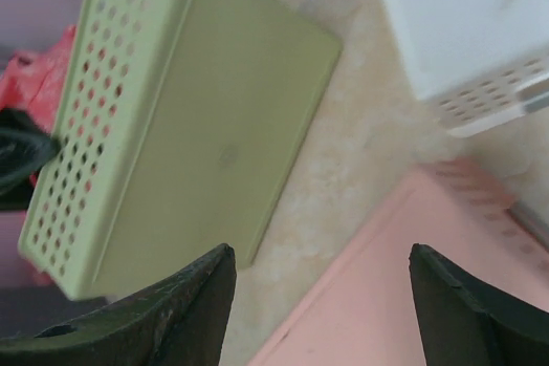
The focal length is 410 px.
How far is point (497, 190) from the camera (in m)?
0.324
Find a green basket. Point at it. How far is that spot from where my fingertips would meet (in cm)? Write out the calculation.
Where the fingertips would meet: at (324, 251), depth ≈ 14.9 cm
Green basket: at (199, 77), depth ≈ 31.3 cm
Forward = object depth − fingertip depth = 31.3 − 14.9 = 16.4 cm
Right of the fingertips ≈ -10.0 cm
Down from the fingertips ≈ -11.1 cm
Straight-line distance = √(forward² + right² + down²) = √(16.4² + (-10.0)² + (-11.1)²) = 22.2 cm
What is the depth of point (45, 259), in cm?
33.9
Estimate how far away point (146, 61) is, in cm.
28.2
